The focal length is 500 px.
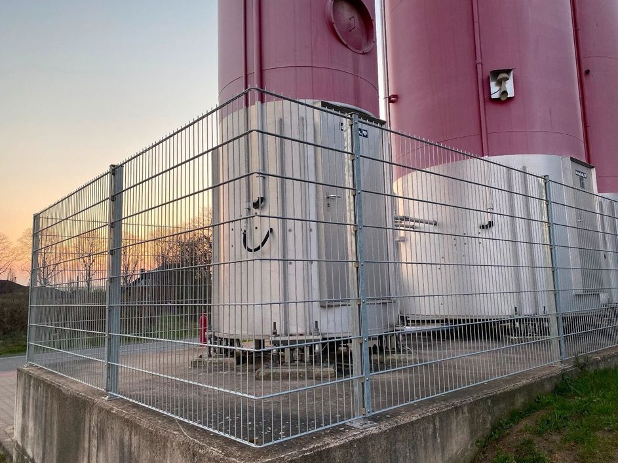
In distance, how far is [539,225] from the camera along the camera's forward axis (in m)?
5.94

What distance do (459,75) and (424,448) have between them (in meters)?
8.15

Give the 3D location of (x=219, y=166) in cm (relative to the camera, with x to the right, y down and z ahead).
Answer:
(-64, -46, 359)

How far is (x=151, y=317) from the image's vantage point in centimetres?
413

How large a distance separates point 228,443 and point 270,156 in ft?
12.0

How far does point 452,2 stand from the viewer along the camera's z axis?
401 inches

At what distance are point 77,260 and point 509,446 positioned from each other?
456cm

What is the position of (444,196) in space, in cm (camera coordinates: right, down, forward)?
(137, -36, 507)

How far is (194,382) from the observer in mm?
3494

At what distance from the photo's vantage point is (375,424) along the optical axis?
3442 mm

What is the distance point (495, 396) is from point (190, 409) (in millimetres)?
2609

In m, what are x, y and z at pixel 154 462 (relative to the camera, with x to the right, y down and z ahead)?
(-1.07, 1.59, 3.47)

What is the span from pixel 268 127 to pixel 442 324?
3.46 m

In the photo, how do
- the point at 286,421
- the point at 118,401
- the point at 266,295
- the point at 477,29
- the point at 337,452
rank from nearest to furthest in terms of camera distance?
the point at 337,452 → the point at 286,421 → the point at 118,401 → the point at 266,295 → the point at 477,29

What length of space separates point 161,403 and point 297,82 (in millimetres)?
4336

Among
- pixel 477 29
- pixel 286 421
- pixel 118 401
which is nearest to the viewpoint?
pixel 286 421

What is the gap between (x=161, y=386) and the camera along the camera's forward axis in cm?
485

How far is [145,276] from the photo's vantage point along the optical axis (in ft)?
14.2

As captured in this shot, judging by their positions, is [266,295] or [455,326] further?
[266,295]

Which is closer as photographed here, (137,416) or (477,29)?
(137,416)

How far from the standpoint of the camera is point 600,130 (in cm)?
1217

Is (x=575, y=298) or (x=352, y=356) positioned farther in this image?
(x=575, y=298)

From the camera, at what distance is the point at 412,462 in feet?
11.7
